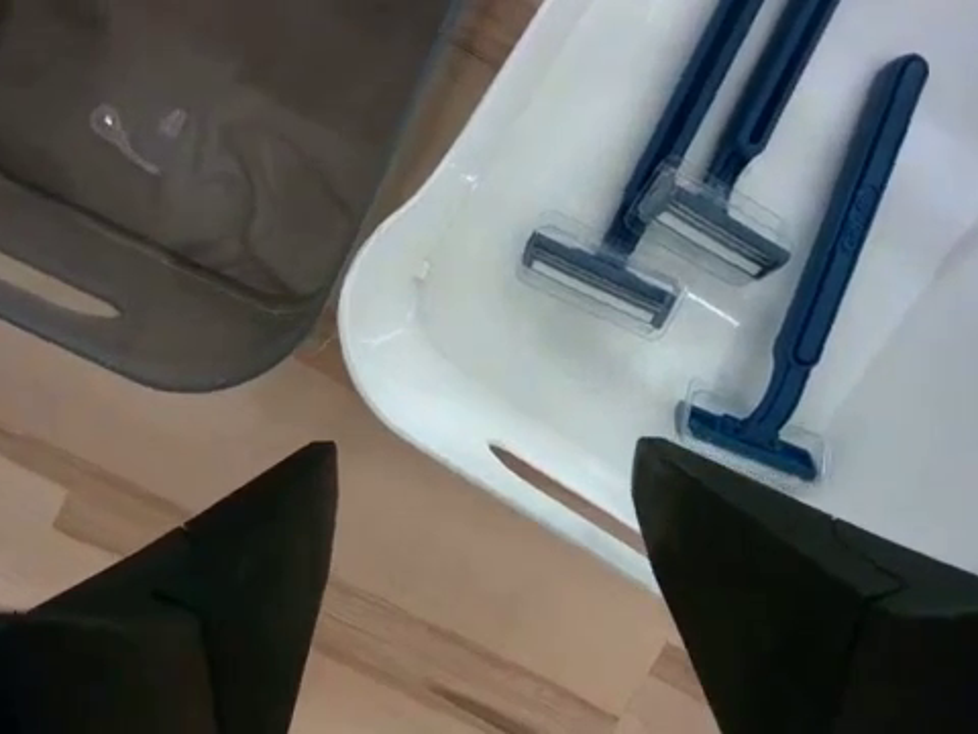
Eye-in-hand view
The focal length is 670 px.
1. Would you disagree or agree with calling it a mistake to say the blue razor stick at pixel (746, 437) is left of the gripper from the camera's view?
agree
2. Starting from the middle of the photo, should the arm slide right or left to avoid the white bin at pixel (950, 394)?
left
3. The blue razor stick at pixel (746, 437) should sit in the middle of the final image. Trimming is not allowed, only adding canvas: which side, right or left?
right
